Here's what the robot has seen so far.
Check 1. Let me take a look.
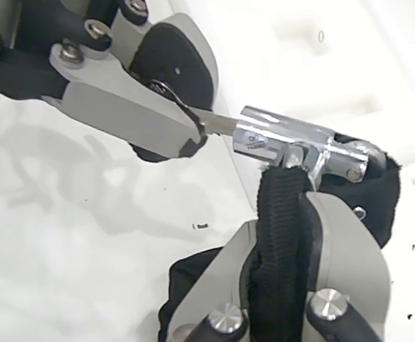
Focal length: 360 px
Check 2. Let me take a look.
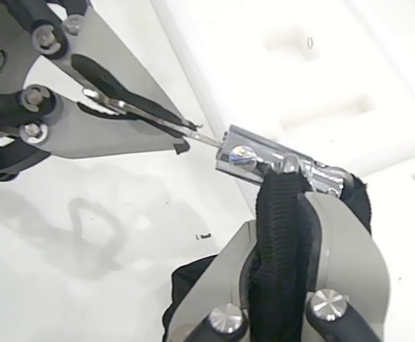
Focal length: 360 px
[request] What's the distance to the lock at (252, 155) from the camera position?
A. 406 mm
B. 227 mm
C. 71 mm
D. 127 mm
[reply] D.
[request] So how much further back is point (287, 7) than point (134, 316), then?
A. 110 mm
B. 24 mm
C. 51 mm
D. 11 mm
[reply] A.
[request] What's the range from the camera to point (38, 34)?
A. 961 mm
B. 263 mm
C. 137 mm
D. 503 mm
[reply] C.
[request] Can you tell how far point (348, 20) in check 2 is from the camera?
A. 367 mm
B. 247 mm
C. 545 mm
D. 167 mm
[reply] A.
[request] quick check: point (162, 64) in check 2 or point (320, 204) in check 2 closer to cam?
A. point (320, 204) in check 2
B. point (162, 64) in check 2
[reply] A.
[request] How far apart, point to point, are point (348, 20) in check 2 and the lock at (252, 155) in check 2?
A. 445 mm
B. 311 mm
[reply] B.
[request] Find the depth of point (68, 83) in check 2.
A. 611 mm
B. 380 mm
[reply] B.
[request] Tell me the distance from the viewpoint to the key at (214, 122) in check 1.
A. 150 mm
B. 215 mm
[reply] A.
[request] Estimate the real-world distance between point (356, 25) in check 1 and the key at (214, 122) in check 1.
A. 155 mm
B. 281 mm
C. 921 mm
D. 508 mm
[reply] B.
